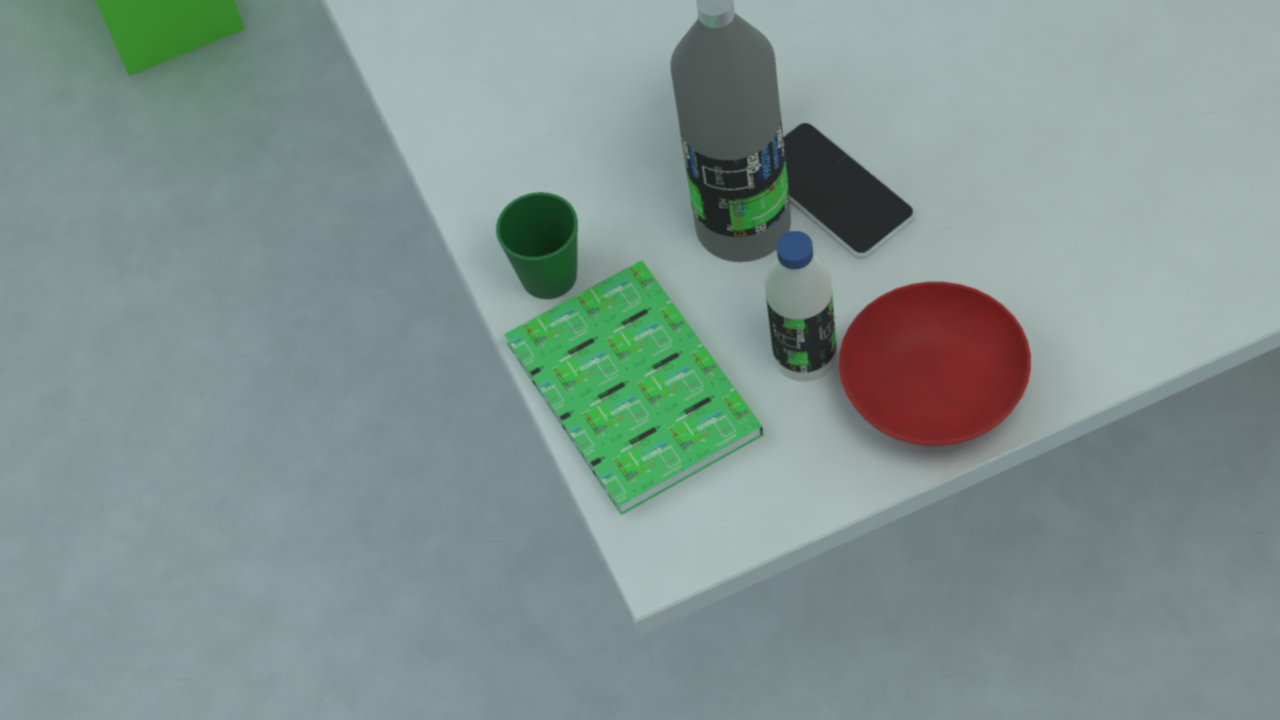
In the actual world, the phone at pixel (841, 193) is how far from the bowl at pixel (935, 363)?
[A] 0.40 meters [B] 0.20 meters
B
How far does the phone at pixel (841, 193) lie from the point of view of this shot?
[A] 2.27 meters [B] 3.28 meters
A
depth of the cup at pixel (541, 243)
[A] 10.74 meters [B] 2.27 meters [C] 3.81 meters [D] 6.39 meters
B
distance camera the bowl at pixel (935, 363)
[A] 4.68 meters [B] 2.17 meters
B
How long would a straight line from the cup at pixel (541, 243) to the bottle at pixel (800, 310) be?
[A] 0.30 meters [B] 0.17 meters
A
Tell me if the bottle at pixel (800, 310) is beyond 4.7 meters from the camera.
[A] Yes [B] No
B
